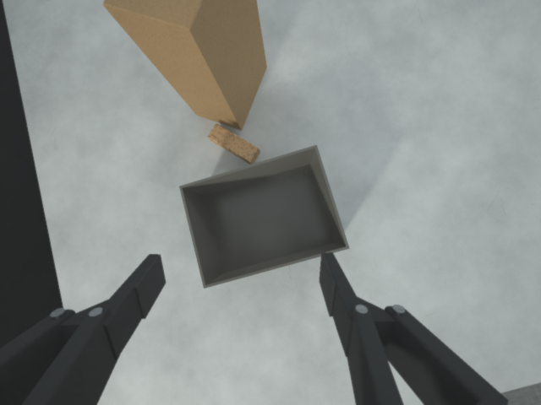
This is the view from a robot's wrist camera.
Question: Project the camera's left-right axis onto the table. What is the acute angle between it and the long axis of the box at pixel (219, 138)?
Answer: 32°

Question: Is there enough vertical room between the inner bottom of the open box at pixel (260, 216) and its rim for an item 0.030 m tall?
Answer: yes

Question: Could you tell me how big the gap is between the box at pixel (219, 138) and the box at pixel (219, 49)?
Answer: 0.006 m

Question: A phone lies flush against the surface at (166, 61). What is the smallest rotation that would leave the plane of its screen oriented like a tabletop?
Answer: 90°

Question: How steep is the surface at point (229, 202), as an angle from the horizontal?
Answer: 0°

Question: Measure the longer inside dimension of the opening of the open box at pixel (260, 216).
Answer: 0.124 m

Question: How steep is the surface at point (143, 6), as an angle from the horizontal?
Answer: 0°

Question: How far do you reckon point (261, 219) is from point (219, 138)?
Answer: 0.100 m

